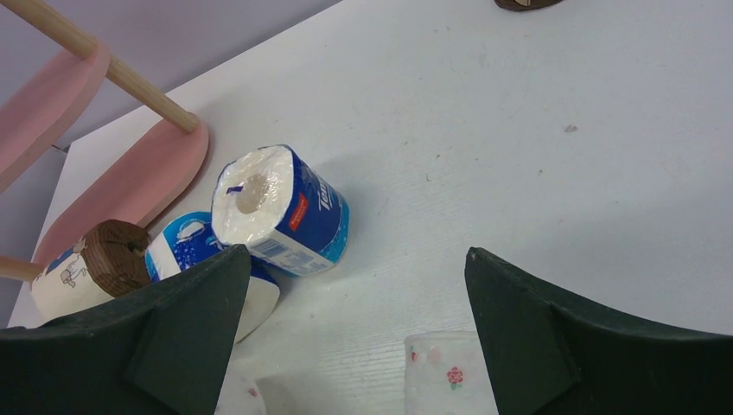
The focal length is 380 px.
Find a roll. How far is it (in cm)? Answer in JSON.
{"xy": [278, 209], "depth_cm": 33.0}
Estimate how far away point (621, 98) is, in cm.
35.2
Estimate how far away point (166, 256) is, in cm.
38.1
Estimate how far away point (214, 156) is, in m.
0.59
